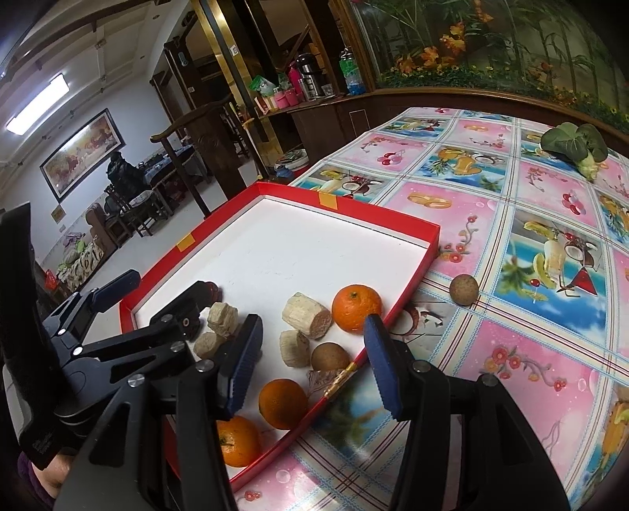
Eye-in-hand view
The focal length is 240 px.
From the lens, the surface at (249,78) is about 154 centimeters away.
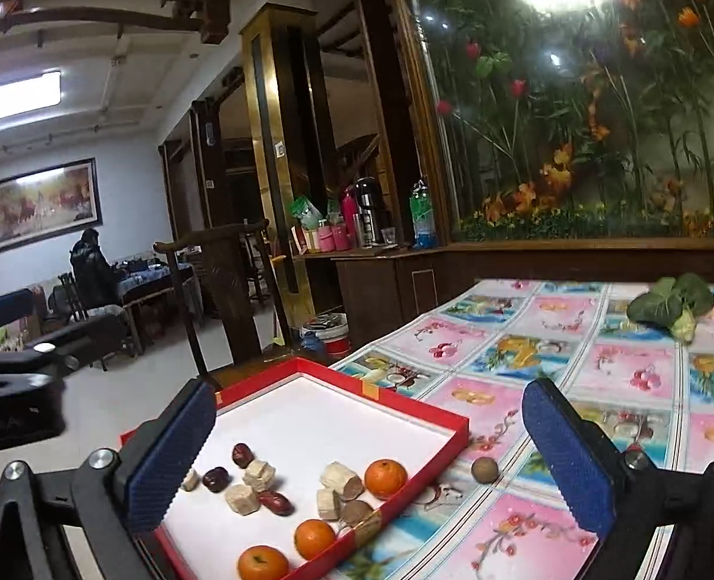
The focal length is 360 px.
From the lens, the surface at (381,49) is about 160 centimeters away.
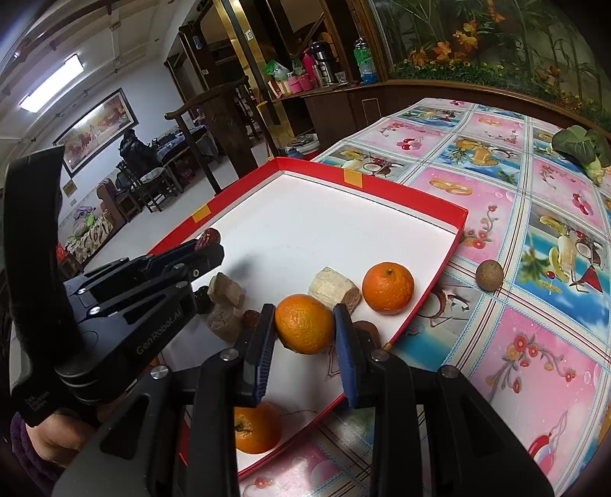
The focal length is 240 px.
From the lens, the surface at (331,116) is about 138 centimeters away.
